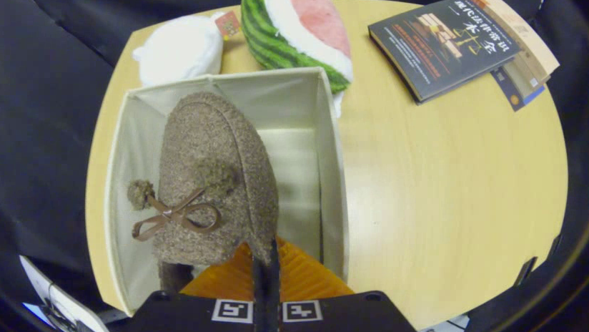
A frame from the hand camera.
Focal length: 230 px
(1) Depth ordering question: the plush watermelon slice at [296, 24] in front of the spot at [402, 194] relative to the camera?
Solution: yep
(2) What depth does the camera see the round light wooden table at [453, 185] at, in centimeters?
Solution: 29.9 cm, roughly.
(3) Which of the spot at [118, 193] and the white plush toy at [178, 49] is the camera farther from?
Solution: Probably the white plush toy at [178, 49].
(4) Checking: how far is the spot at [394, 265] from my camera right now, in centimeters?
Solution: About 28.4 cm from the camera.
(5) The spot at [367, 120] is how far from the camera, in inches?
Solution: That's 13.0 in.
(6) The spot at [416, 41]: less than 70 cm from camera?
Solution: yep
